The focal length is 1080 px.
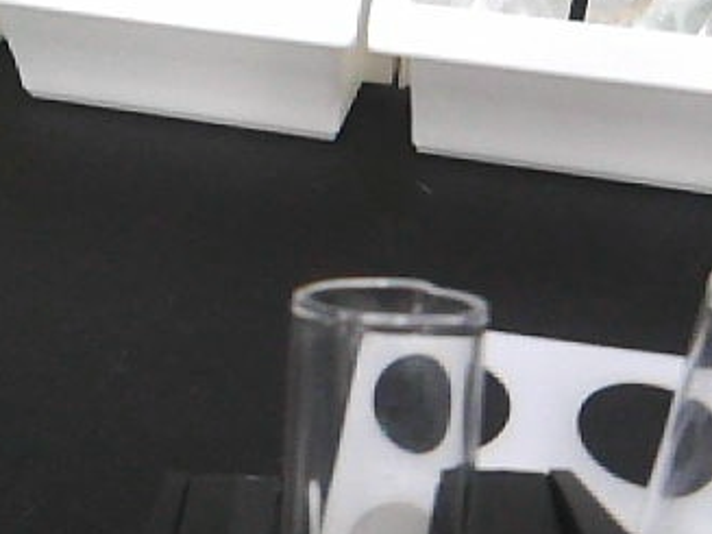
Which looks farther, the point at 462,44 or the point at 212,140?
the point at 212,140

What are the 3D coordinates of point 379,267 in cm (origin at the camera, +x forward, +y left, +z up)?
(36.4, -0.8, 0.0)

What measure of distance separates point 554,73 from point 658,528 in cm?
20.4

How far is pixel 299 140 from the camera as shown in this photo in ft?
1.386

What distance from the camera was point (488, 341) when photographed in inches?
13.27

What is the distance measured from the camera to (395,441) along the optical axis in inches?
4.06

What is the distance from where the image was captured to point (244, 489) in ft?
0.344

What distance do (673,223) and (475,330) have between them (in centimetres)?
29.8

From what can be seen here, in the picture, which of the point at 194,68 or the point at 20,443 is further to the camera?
the point at 194,68

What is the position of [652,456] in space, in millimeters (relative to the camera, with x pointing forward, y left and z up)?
(300, -82, -53)

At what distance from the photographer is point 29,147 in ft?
1.373

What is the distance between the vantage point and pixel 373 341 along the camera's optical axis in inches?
3.96

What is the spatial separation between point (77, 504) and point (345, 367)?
0.682 feet

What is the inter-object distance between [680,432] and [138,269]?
0.243 metres

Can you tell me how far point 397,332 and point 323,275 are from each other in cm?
26.0

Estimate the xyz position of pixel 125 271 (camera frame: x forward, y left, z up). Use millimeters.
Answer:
(362, 77, -2)

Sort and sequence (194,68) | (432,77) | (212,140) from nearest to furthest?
(432,77) → (194,68) → (212,140)

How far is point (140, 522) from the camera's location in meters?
0.284

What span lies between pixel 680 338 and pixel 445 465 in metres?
0.252

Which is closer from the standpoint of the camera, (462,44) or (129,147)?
(462,44)

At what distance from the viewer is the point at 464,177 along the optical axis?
404 mm

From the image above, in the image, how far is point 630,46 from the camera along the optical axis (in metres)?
0.339

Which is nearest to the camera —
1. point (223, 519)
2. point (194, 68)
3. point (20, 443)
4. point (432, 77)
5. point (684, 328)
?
point (223, 519)
